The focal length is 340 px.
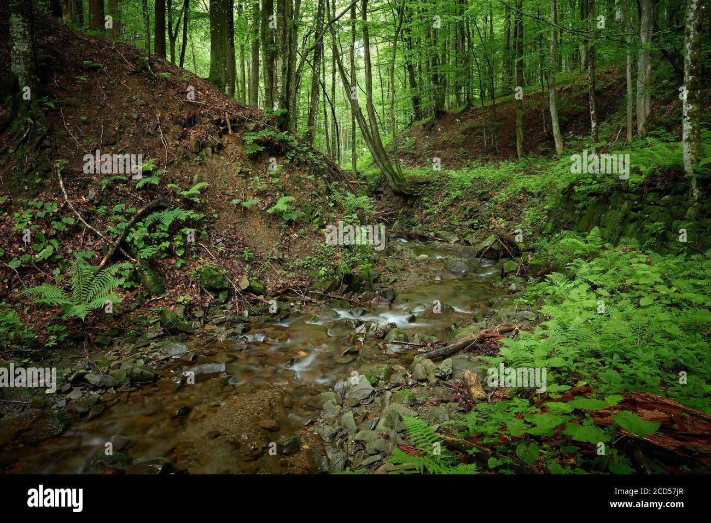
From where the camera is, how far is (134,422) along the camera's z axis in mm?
4672

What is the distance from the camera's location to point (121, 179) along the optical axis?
830cm

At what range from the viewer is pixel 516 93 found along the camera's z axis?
1606 cm

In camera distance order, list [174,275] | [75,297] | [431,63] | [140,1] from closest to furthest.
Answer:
1. [75,297]
2. [174,275]
3. [140,1]
4. [431,63]

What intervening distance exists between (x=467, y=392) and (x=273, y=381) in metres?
3.22

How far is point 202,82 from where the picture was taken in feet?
39.2

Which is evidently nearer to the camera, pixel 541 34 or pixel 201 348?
pixel 201 348

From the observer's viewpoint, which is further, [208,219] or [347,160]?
[347,160]

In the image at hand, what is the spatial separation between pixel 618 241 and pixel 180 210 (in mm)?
10579

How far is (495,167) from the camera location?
17969 millimetres

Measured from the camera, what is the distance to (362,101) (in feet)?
149

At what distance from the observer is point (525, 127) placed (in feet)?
69.0

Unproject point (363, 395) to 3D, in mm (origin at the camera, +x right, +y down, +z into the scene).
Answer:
(120, 2024, 5066)

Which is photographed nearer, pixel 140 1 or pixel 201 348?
pixel 201 348

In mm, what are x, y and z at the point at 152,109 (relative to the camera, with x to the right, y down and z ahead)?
(-6050, -4519, 10008)

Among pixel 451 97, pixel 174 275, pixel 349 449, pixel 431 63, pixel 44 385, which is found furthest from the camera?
pixel 451 97

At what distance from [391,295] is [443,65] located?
1777 centimetres

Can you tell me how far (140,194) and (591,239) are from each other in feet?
36.5

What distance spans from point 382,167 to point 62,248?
13415 millimetres

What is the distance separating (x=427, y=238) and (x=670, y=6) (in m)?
14.1

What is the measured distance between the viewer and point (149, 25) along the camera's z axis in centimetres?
991

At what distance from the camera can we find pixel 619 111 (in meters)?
16.5
